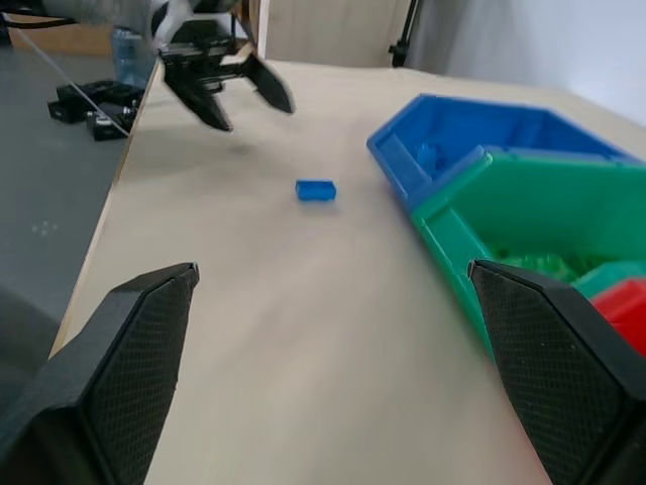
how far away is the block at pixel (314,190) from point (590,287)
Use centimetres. 19.5 cm
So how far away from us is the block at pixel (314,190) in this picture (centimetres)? 31.3 cm
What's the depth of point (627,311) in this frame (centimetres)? 16.1 cm
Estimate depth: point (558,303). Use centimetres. 7.1 cm
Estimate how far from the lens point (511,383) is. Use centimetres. 8.4 cm
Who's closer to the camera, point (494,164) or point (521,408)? point (521,408)
